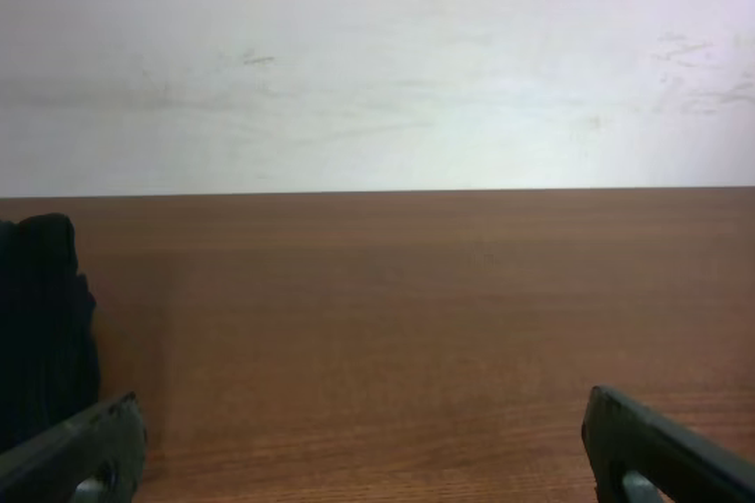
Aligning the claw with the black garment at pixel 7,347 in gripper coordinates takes 20.5 cm left and 8.9 cm down.
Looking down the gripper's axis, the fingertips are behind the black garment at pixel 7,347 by 13.5 cm.
